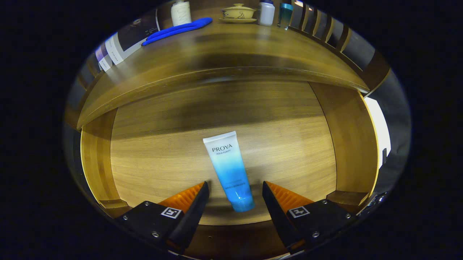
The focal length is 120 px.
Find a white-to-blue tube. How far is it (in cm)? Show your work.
Pixel: (229, 169)
Edges: (217, 176), (245, 169)
Size in the image = sqrt((245 - 217)^2 + (176 - 169)^2) = 29 px
True size ≈ 3.4 cm
Depth = focal length * true size / size in the image = 120 * 3.4 / 29 = 14.1 cm
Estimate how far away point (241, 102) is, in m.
0.17
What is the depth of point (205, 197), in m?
0.12
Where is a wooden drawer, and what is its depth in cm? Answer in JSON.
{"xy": [151, 151], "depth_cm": 14.9}
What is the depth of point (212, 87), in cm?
18.0
